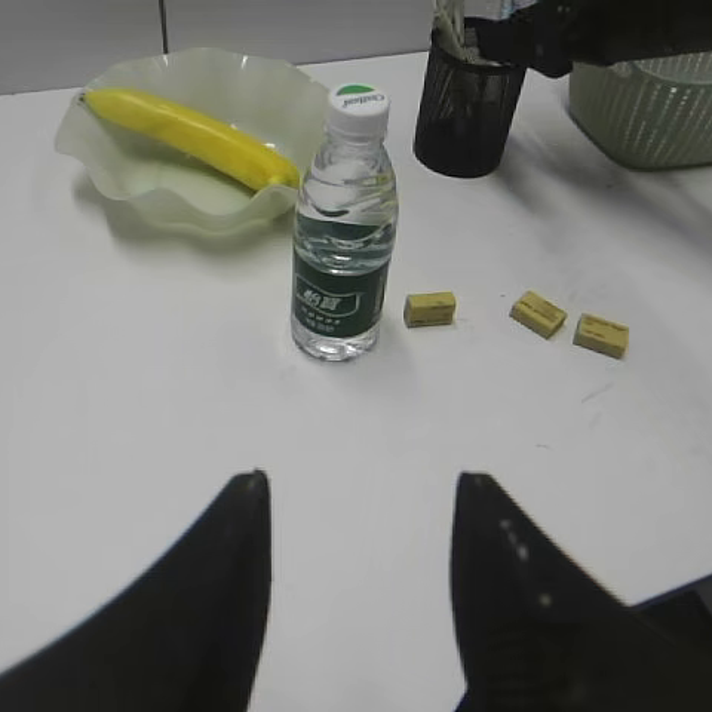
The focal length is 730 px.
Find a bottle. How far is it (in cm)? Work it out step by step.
Pixel: (344, 238)
Edges: (296, 217), (396, 228)
Span in pixels = sqrt((396 - 296)^2 + (228 - 217)^2) = 101 px
Real span ≈ 5.5 cm
Depth = focal length * real span / span in pixels = 730 * 5.5 / 101 = 39.8 cm
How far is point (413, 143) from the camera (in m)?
0.642
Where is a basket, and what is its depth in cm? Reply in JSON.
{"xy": [684, 111], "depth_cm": 58.7}
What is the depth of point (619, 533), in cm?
40.0
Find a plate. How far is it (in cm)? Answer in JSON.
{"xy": [227, 67], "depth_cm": 61.1}
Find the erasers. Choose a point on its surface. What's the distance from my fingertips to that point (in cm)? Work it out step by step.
Where the fingertips would meet: pixel (360, 545), depth ≈ 12.0 cm
Erasers: pixel (537, 312), depth ≈ 49.4 cm
Ahead = object depth - fingertip depth = 49.4 - 12.0 = 37.4 cm
Right of the fingertips ≈ 12.8 cm
Down from the fingertips ≈ -4.8 cm
Straight-line distance = sqrt(ahead^2 + right^2 + down^2) = sqrt(37.4^2 + 12.8^2 + (-4.8)^2) = 39.8 cm
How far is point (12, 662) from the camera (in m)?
0.329
